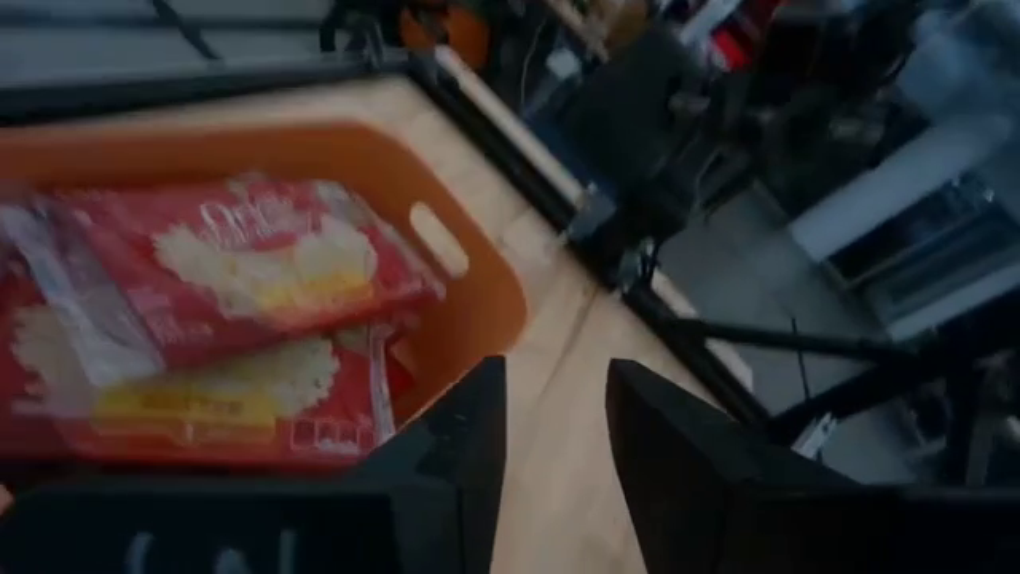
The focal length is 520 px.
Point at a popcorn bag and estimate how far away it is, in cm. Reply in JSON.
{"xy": [200, 271], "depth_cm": 21.8}
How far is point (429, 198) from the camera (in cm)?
37.6
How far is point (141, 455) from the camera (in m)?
0.19
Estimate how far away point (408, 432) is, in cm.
7.0
